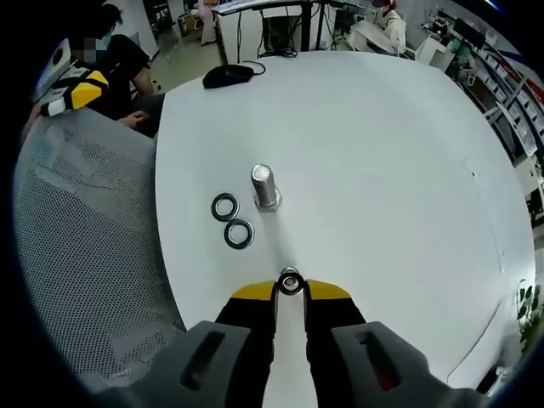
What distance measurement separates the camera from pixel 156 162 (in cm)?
24.2

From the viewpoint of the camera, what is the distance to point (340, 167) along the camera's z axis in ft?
0.76

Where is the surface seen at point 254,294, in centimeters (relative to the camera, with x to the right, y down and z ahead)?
(-1.7, 5.0, 8.8)

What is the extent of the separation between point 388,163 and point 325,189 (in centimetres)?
11.4

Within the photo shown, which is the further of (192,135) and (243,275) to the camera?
(192,135)

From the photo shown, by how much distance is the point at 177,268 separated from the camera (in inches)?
7.29

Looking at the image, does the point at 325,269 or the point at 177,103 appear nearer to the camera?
the point at 325,269

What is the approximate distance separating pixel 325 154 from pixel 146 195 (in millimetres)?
287

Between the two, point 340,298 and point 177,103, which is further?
point 177,103

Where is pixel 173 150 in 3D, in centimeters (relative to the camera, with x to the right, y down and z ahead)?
(-18.5, -8.7, 24.8)

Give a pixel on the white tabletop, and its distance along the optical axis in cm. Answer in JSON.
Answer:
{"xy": [382, 152], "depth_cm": 24.0}

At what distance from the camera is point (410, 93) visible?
1.033 feet

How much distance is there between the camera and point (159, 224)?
205 millimetres

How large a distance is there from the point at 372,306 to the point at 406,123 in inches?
12.81

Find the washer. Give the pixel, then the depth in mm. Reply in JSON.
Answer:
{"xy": [290, 282], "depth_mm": 121}

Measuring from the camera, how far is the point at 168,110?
29.2cm

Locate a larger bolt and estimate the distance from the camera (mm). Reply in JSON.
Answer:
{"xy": [264, 185], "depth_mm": 154}

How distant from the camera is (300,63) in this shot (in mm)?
338

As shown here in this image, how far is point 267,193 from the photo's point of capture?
170 millimetres

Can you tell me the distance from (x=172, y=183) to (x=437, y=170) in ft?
1.44
